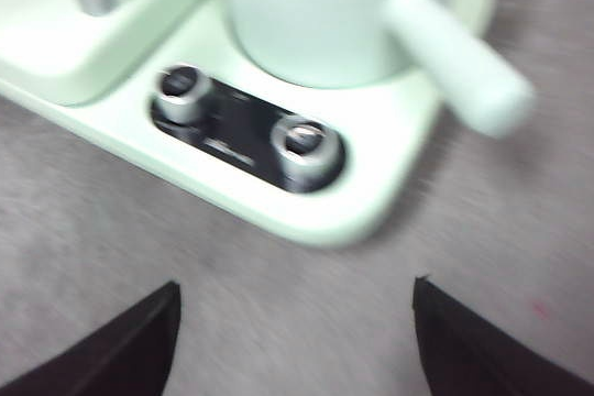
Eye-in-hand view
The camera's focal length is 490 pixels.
**Question:** gripper cam: up or down to line up with the pot near (314, 20)? Reply in plain English.
**Answer:** Shift up.

**Question:** would 98 millimetres of forward travel leave the gripper short of the pot near (314, 20)
Write 1 for yes and 0 for no.
**Answer:** 1

